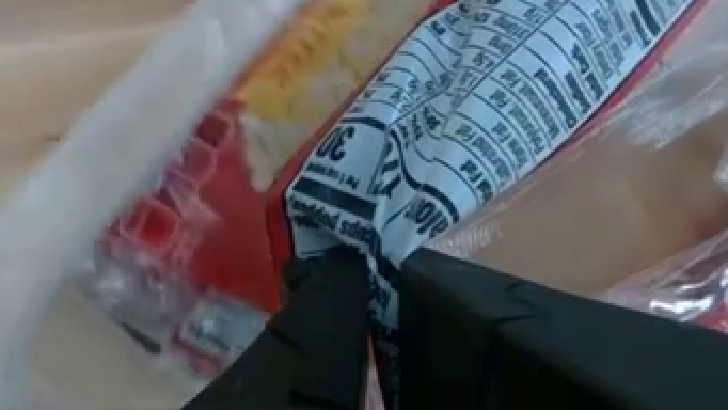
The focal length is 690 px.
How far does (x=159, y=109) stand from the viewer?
261 millimetres

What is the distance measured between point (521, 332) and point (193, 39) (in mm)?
237

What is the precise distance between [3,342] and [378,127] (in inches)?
6.84

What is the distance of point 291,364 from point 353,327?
0.011 m

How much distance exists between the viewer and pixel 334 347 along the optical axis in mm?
70

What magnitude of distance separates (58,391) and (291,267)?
0.170 m

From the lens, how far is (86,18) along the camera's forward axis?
0.831 feet

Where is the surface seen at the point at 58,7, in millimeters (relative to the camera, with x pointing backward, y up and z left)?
(-247, 74, 116)

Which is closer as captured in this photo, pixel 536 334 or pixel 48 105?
pixel 536 334

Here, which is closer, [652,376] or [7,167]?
[652,376]

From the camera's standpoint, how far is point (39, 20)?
0.792 ft

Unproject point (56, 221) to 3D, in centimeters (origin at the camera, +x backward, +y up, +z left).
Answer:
(-23.6, -0.6, 10.9)

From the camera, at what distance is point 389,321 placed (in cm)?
8.7

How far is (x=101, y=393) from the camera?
0.800 ft

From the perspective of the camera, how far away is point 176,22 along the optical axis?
10.82 inches

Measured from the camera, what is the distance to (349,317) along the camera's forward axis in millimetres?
77

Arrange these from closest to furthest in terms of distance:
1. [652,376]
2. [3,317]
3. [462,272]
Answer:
[652,376] < [462,272] < [3,317]

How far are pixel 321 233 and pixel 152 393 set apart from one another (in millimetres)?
176

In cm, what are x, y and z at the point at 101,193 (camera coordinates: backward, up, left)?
(-24.6, 0.4, 9.6)

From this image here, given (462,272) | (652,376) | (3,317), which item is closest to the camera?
(652,376)

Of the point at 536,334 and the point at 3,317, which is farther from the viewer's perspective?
the point at 3,317

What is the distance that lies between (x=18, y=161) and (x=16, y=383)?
0.246ft

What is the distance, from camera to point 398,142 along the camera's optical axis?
0.376ft
